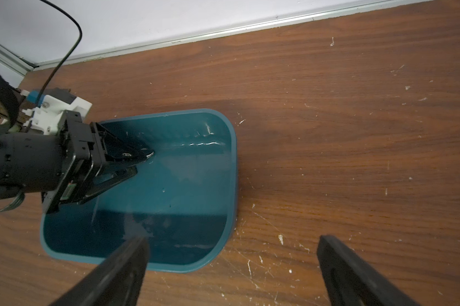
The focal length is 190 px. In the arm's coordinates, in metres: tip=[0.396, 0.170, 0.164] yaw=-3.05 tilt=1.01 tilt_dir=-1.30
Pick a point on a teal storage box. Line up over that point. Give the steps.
Teal storage box: pixel (174, 204)
Where the gripper would land: (258, 253)
Offset right in the image ≈ -0.111 m
Offset up in the image ≈ 0.054 m
Image right, in the arm's axes = (cos(yaw), sin(yaw)) = (cos(-3.05), sin(-3.05)) = (-0.996, -0.091)
Image up, in the arm's axes = (-sin(yaw), cos(yaw)) = (0.091, -0.996)
Move = offset right × image right + offset up × image up = -0.111 × (-0.996, -0.091) + 0.054 × (0.091, -0.996) = (0.115, -0.044) m
Target = tip + move = (0.396, 0.170) + (0.115, -0.044) = (0.511, 0.126) m
Length of the move = √(0.115² + (-0.044)²) = 0.123 m
Lined up to begin with (within 0.02 m)? 0.123 ≥ 0.02, so no
